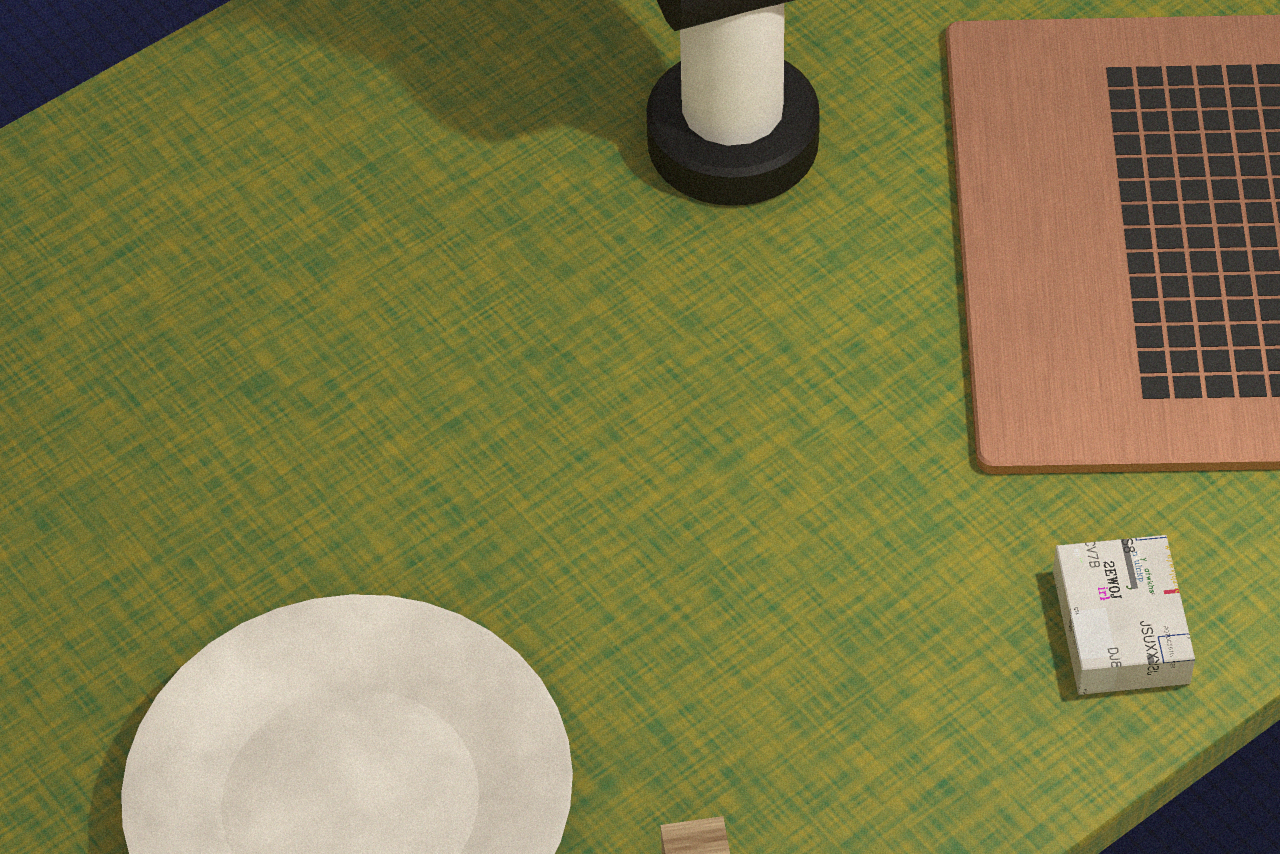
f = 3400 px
From the camera's point of view, is point (1032,381) more than 3 m away?
=> No.
From where this photo was taken, how far away is point (1225,508)? Use meters. No need to be exact.
=> Roughly 2.0 m.
Find the depth of the laptop seen at (1120,240). Use meters. No need to be exact.
=> Roughly 2.1 m.
The box seen at (1123,615): more than 3 m from the lens or not?
=> No.
Quick one: depth of point (763,150)? Use meters. No need to be exact.
=> Roughly 2.1 m.
Is point (412,486) out past 1 m from the camera?
=> Yes.
